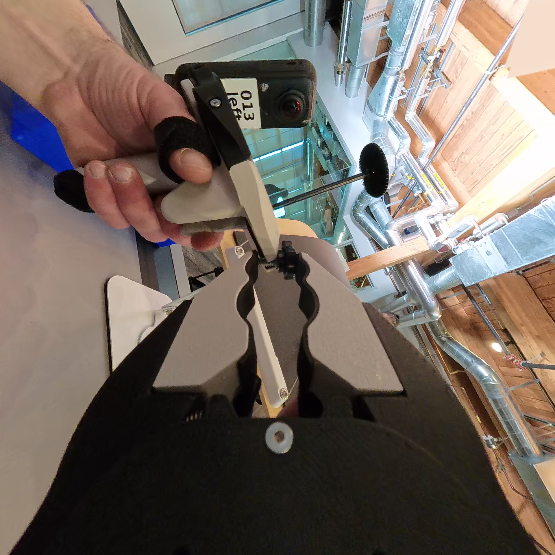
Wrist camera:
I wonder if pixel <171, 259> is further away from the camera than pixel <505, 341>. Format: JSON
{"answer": false}

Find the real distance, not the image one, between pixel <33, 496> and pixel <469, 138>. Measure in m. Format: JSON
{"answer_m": 3.83}

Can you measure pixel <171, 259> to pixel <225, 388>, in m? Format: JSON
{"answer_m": 0.52}

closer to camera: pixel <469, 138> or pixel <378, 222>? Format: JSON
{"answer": "pixel <469, 138>"}

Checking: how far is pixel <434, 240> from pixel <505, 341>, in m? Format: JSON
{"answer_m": 1.87}

